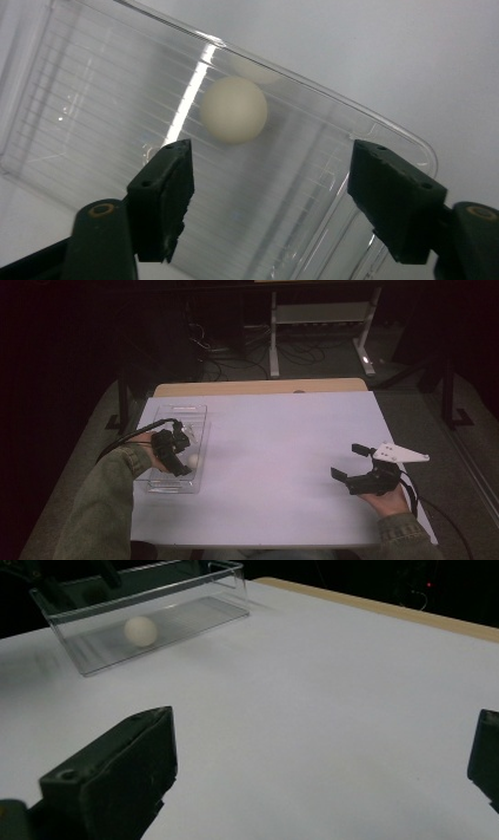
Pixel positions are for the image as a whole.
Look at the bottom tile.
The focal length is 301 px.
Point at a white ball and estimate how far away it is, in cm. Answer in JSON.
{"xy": [141, 631], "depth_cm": 39.8}
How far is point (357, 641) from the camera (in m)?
0.390
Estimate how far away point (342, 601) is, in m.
0.552
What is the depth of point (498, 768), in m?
0.079
